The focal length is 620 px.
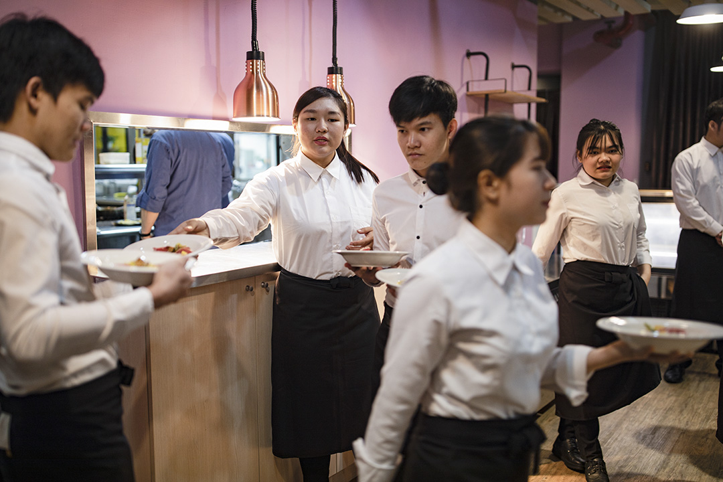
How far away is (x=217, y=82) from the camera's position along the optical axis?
2.84 m

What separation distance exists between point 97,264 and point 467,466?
95 centimetres

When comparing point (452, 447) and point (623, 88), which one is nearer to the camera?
point (452, 447)

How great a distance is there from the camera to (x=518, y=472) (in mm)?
1299

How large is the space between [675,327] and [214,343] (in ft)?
5.23

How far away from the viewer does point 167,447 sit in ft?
7.08

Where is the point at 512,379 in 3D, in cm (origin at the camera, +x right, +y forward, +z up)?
(30, 121, -27)

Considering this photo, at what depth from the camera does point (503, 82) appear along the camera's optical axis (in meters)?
4.81

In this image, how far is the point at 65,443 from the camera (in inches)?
48.6

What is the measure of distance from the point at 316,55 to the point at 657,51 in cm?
542

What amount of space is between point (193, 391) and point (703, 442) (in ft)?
8.86

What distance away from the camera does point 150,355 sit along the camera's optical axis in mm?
2076

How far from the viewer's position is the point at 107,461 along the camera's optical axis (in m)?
1.27

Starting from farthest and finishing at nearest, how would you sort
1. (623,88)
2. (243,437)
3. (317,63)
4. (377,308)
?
(623,88), (317,63), (377,308), (243,437)

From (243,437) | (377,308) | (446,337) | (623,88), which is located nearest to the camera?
(446,337)

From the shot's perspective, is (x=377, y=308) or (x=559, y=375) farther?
(x=377, y=308)

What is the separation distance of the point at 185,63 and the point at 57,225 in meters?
1.70

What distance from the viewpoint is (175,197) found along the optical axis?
8.89ft

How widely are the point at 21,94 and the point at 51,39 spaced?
0.40 feet

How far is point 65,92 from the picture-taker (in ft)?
3.93

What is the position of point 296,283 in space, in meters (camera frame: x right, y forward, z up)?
(-0.25, 2.41, -0.17)

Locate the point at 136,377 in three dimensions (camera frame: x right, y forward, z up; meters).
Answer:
(-0.76, 2.06, -0.46)

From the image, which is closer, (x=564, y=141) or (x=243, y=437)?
(x=243, y=437)
